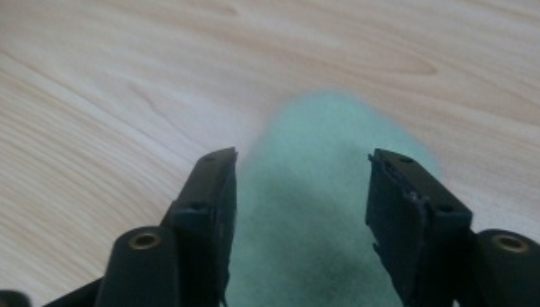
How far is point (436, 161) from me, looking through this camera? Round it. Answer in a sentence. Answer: Point (436, 161) lies at roughly 15 cm from the camera.
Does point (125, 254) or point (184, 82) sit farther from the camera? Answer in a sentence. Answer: Out of point (125, 254) and point (184, 82), the one further from the camera is point (184, 82).
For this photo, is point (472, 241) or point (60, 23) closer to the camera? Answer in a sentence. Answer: In the depth comparison of point (472, 241) and point (60, 23), the closer one is point (472, 241).
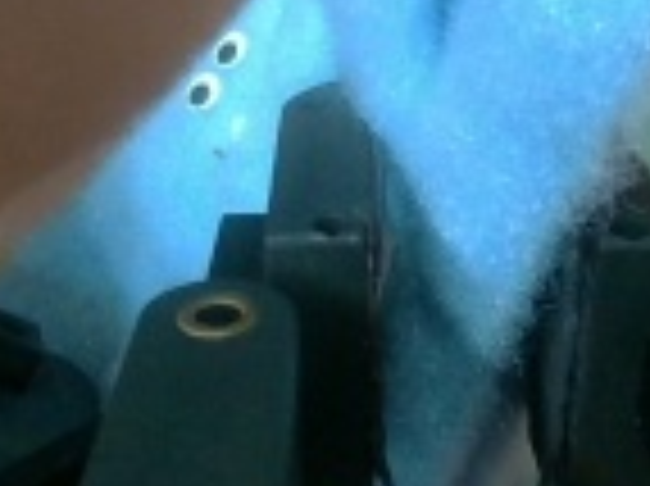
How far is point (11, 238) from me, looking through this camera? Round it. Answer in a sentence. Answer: Point (11, 238) lies at roughly 24 cm from the camera.
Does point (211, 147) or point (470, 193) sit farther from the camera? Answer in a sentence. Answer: Out of point (211, 147) and point (470, 193), the one further from the camera is point (211, 147).
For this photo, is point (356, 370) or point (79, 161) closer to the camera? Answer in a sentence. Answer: In the depth comparison of point (356, 370) and point (79, 161), the closer one is point (356, 370).
